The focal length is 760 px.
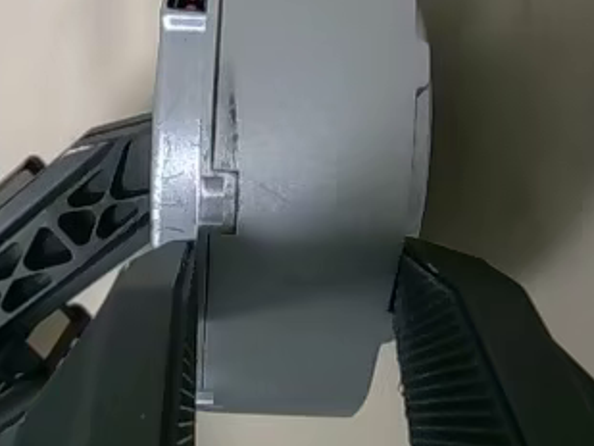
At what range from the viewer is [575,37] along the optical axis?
0.119 meters

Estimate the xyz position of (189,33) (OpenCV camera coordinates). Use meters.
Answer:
(-0.014, -0.025, 0.097)

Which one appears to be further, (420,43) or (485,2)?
(485,2)

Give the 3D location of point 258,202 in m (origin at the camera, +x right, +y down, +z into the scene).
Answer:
(-0.005, -0.002, 0.093)

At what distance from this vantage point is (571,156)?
0.401 ft

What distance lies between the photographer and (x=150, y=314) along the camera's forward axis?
74mm

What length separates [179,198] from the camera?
9.3 cm

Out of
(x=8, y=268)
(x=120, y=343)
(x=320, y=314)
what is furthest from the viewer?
(x=8, y=268)

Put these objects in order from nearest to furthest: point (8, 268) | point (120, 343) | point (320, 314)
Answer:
point (120, 343), point (320, 314), point (8, 268)

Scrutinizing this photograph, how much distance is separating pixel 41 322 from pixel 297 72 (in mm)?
117

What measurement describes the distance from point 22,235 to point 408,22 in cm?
11.0

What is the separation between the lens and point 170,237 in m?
0.093

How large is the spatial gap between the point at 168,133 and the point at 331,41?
0.076 feet

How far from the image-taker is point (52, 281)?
0.568ft

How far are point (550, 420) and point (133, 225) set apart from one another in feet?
0.392

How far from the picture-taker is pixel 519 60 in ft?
0.418

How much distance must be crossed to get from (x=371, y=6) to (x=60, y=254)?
10.6 centimetres

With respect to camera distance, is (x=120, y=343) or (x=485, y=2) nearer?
(x=120, y=343)

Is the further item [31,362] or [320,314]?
[31,362]

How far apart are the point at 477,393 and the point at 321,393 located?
3.5cm

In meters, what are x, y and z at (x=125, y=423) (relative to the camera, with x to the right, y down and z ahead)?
(-0.014, 0.017, 0.062)

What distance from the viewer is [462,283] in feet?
0.268

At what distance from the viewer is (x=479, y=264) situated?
8.6 centimetres
